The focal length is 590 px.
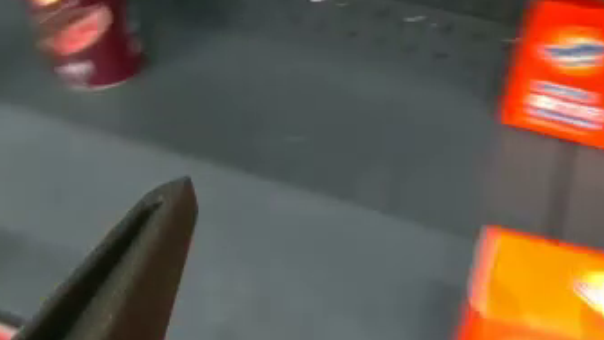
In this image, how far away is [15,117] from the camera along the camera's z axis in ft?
1.406

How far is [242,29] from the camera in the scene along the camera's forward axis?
0.477 metres

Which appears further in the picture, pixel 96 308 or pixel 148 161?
pixel 148 161

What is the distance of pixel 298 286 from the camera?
32.6cm

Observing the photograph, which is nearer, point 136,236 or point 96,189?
point 136,236

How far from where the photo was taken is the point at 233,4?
1.635ft

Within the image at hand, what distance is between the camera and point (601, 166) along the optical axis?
366mm

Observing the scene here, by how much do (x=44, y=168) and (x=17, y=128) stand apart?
1.75 inches

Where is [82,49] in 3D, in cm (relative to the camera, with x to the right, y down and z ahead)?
(-14.7, -8.1, 43.0)

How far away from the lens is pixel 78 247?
1.166 ft

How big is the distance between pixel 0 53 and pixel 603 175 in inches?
17.23

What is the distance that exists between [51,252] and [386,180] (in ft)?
0.657

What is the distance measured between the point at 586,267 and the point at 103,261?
0.609ft

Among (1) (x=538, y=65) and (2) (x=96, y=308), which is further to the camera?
(1) (x=538, y=65)

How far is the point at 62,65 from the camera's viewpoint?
1.450ft

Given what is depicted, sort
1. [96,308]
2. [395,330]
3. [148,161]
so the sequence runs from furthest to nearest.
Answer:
[148,161]
[395,330]
[96,308]

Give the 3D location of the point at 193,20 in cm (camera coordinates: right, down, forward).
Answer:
(-8.3, -11.7, 49.0)

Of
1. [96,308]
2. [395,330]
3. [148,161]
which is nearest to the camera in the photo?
[96,308]

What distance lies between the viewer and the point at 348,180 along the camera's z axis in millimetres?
372

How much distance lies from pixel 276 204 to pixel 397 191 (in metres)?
0.075

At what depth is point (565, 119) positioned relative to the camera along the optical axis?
386 mm

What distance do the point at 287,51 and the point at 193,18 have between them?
8.6 centimetres

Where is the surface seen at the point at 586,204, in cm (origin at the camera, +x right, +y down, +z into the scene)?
(17.7, 2.1, 34.6)
